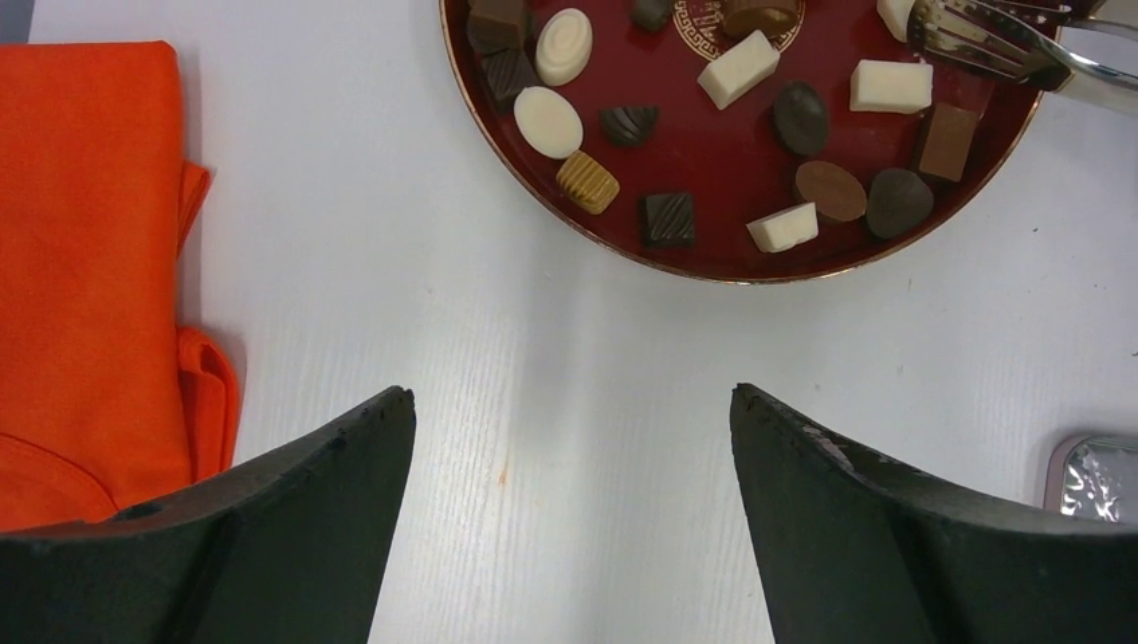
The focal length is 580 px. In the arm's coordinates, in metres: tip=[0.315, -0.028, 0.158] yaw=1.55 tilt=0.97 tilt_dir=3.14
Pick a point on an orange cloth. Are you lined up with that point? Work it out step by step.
Orange cloth: at (116, 381)
Where the gripper would land if it went straight down: (580, 385)
Offset right in the picture ≈ -0.224 m
Offset up in the picture ≈ 0.003 m
Picture right, in the arm's axes = (cos(yaw), sin(yaw)) = (cos(1.55), sin(1.55)) = (0.021, 1.000)
Picture up, in the arm's axes = (-sin(yaw), cos(yaw)) = (-1.000, 0.021)
Move = offset right * picture right + offset up * picture up = -0.224 * (0.021, 1.000) + 0.003 * (-1.000, 0.021) = (-0.008, -0.224) m
Goal = tip + move = (0.315, -0.028) + (-0.008, -0.224) = (0.307, -0.252) m
Length of the move = sqrt((-0.008)^2 + (-0.224)^2) = 0.224 m
Lined up (within 0.02 m)? 0.224 >= 0.02, so no
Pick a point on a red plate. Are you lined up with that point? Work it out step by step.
Red plate: at (713, 154)
Where the gripper would land if it went straight down: (580, 385)
Offset right in the picture ≈ 0.069 m
Offset up in the picture ≈ 0.116 m
Picture right, in the arm's axes = (cos(yaw), sin(yaw)) = (cos(1.55), sin(1.55)) = (0.021, 1.000)
Picture up, in the arm's axes = (-sin(yaw), cos(yaw)) = (-1.000, 0.021)
Move = offset right * picture right + offset up * picture up = 0.069 * (0.021, 1.000) + 0.116 * (-1.000, 0.021) = (-0.115, 0.071) m
Goal = tip + move = (0.315, -0.028) + (-0.115, 0.071) = (0.200, 0.043) m
Length of the move = sqrt((-0.115)^2 + 0.071^2) = 0.135 m
Lined up (within 0.02 m)? 0.135 >= 0.02, so no
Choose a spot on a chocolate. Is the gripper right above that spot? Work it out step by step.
Chocolate: at (626, 121)
Where the gripper would land if it went straight down: (580, 385)
Offset right in the picture ≈ 0.023 m
Offset up in the picture ≈ 0.127 m
Picture right, in the arm's axes = (cos(yaw), sin(yaw)) = (cos(1.55), sin(1.55)) = (0.021, 1.000)
Picture up, in the arm's axes = (-sin(yaw), cos(yaw)) = (-1.000, 0.021)
Move = offset right * picture right + offset up * picture up = 0.023 * (0.021, 1.000) + 0.127 * (-1.000, 0.021) = (-0.127, 0.026) m
Goal = tip + move = (0.315, -0.028) + (-0.127, 0.026) = (0.188, -0.002) m
Length of the move = sqrt((-0.127)^2 + 0.026^2) = 0.130 m
Lined up (within 0.02 m)? 0.130 >= 0.02, so no
